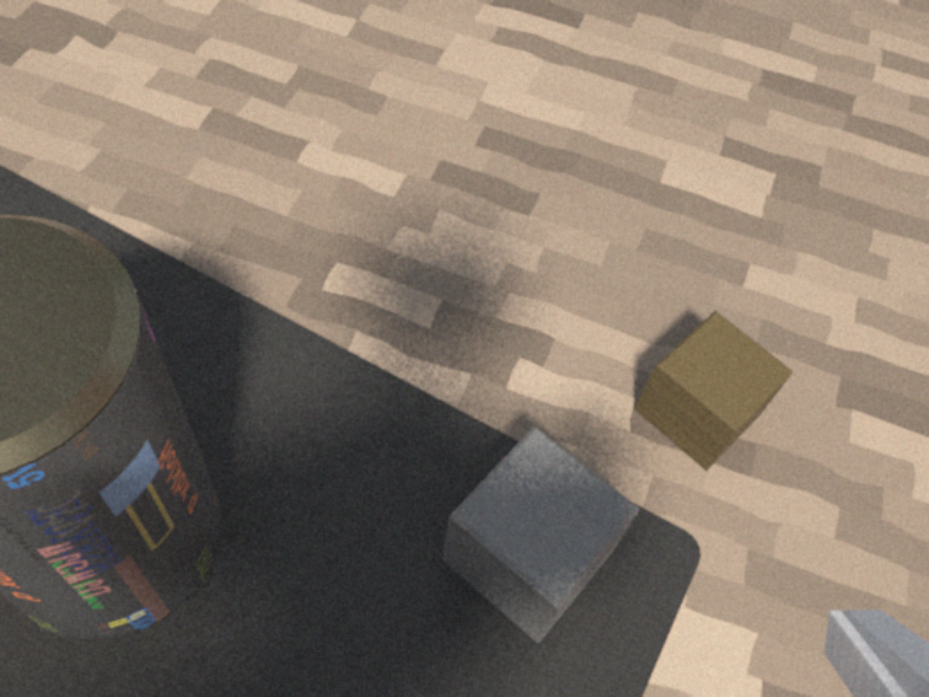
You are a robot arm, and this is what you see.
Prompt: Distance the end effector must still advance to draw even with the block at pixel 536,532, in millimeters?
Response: Close to 140 millimeters.

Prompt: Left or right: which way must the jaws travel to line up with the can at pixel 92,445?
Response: Left!

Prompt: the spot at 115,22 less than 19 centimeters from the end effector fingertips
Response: no

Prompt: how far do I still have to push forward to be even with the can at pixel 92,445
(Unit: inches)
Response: About 3.2 inches.

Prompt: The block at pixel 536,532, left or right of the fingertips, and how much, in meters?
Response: That's 0.036 meters to the right.

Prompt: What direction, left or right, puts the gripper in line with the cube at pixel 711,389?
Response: My answer: right.

